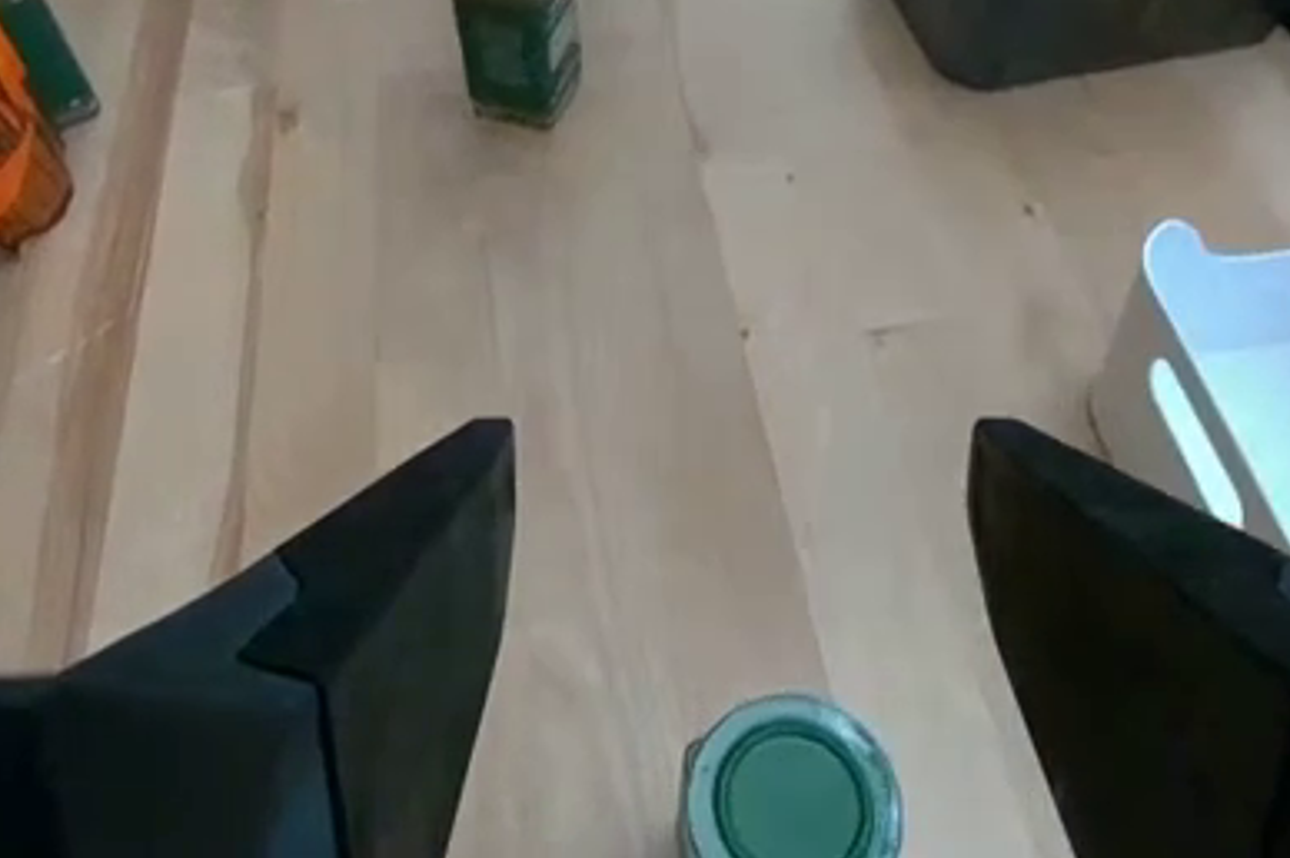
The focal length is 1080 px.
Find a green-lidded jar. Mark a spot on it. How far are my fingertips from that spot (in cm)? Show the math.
Where the fingertips would meet: pixel (745, 456), depth ≈ 10.9 cm
Green-lidded jar: pixel (792, 789), depth ≈ 22.1 cm
Forward = object depth - fingertip depth = 22.1 - 10.9 = 11.2 cm
Right of the fingertips ≈ 2.1 cm
Down from the fingertips ≈ 8.8 cm
Straight-line distance = sqrt(forward^2 + right^2 + down^2) = sqrt(11.2^2 + 2.1^2 + 8.8^2) = 14.4 cm
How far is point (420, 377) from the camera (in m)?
0.41
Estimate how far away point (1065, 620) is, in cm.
8.5
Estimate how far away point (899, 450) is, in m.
0.39
